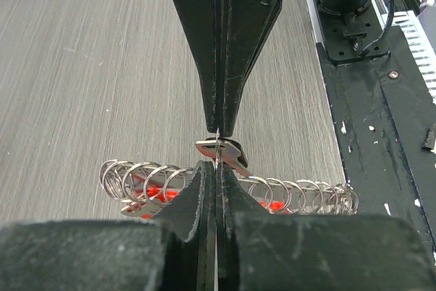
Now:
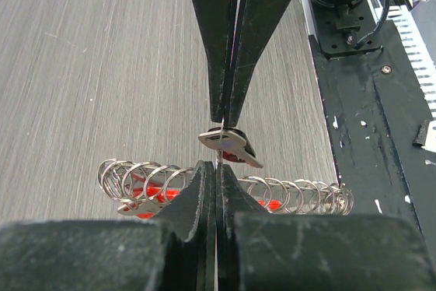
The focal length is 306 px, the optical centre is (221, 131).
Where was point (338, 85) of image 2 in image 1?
[346, 91]
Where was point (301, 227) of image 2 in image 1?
on the gripper
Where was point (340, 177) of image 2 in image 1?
[348, 181]
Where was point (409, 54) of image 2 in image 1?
[416, 59]
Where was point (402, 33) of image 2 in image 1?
[409, 38]
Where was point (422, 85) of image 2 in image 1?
[430, 89]
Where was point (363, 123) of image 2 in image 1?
[371, 128]
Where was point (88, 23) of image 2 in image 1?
[104, 37]
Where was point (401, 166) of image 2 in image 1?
[410, 169]
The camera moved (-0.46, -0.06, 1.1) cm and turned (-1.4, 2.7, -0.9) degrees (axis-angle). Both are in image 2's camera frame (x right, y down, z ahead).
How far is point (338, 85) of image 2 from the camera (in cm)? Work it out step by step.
Match in image 1: (346, 91)
Lens distortion: small
Corrected for the turn = (346, 91) rotated by (1.4, -2.7, 0.9) degrees = (331, 86)
Parallax in x = 331 - 338 = -7 px, too small to triangulate
Depth ~ 34.9 cm
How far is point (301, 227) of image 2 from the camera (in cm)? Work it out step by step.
Match in image 1: it moves with the camera, so can't triangulate
Depth ~ 3.4 cm
